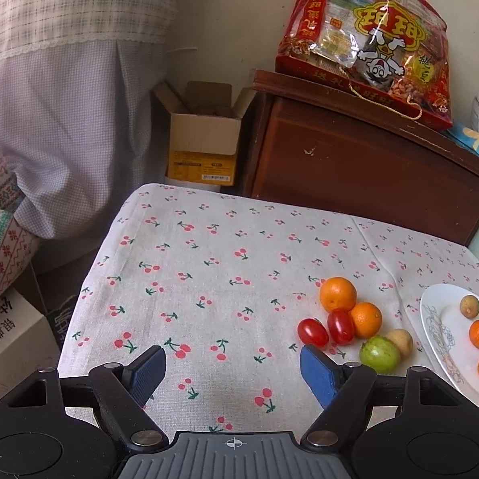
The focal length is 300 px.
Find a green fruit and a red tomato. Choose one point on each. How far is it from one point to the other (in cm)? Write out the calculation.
Green fruit: at (379, 352), depth: about 19.9 cm
Red tomato: at (311, 333), depth: about 21.4 cm
Offset in the image plane: about 5.1 cm
Depth offset = 21.4 - 19.9 = 1.5 cm
Total distance = sqrt(offset in the image plane^2 + depth offset^2) = sqrt(5.1^2 + 1.5^2) = 5.3 cm
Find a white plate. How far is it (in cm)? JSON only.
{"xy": [446, 327], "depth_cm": 26.0}
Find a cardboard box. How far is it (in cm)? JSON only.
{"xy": [204, 124], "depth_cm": 47.1}
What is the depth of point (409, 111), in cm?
47.0
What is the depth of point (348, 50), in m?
0.42
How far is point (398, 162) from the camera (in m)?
0.38
